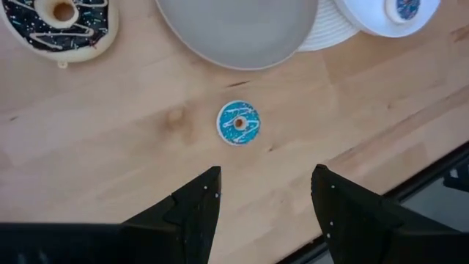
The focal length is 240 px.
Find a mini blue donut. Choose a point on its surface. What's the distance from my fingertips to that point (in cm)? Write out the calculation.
Where the fingertips would meet: pixel (258, 176), depth: about 11.0 cm
Mini blue donut: pixel (238, 120), depth: about 26.1 cm
Ahead = object depth - fingertip depth = 26.1 - 11.0 = 15.1 cm
Right of the fingertips: about -0.8 cm
Down from the fingertips: about -3.4 cm
Straight-line distance = sqrt(ahead^2 + right^2 + down^2) = sqrt(15.1^2 + (-0.8)^2 + (-3.4)^2) = 15.5 cm
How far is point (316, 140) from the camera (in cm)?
31.5
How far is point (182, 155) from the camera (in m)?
0.261
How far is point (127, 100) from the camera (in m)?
0.239
